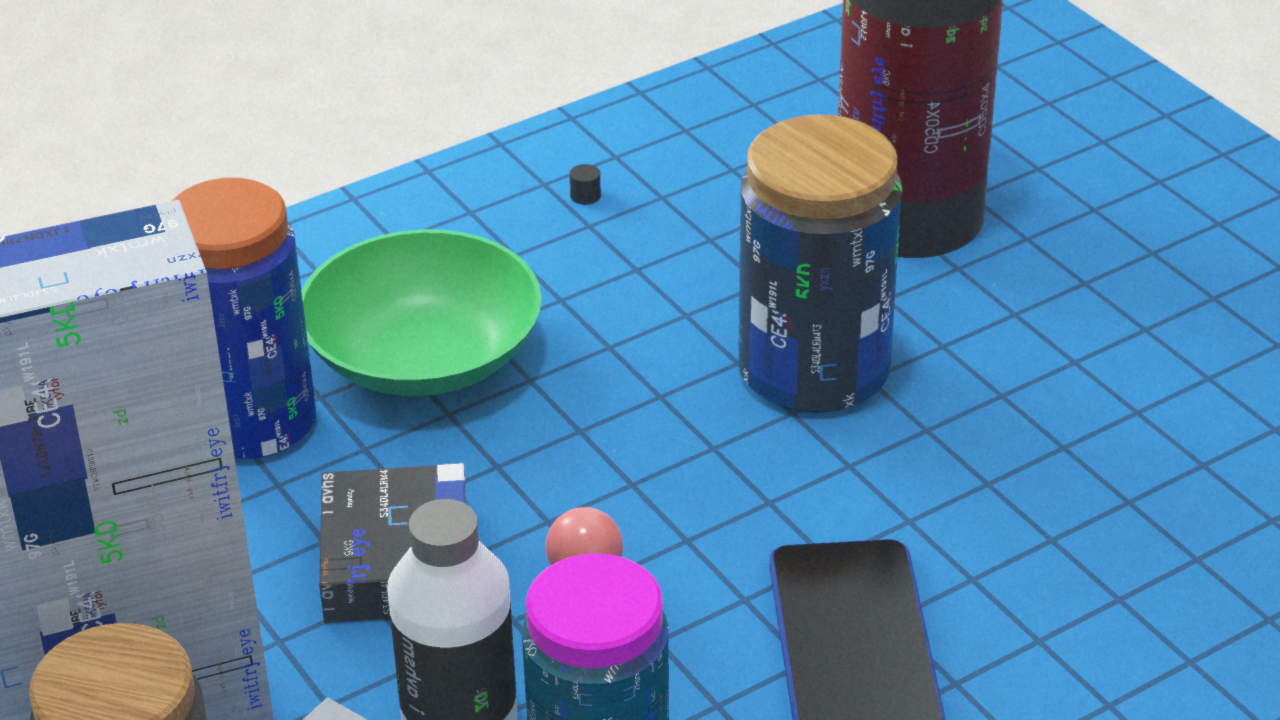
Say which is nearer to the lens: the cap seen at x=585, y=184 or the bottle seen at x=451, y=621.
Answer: the bottle
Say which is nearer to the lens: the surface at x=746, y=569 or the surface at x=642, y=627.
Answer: the surface at x=642, y=627
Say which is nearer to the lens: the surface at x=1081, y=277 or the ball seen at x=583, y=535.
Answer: the ball seen at x=583, y=535
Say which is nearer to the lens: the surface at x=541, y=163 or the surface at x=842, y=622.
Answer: the surface at x=842, y=622
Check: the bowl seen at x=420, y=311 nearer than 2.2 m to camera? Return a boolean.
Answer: true
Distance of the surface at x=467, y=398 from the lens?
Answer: around 1.39 m
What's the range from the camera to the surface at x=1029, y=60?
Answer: around 1.64 m
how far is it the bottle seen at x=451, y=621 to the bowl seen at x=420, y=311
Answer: around 0.34 m
